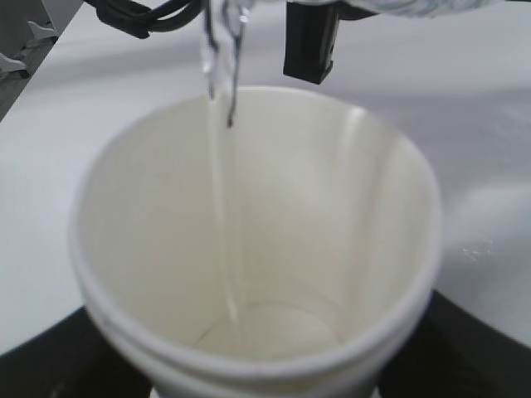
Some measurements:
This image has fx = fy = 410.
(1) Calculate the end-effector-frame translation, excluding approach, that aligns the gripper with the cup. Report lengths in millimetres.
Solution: 18 mm right, then 35 mm down
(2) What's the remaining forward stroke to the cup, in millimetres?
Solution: 21 mm
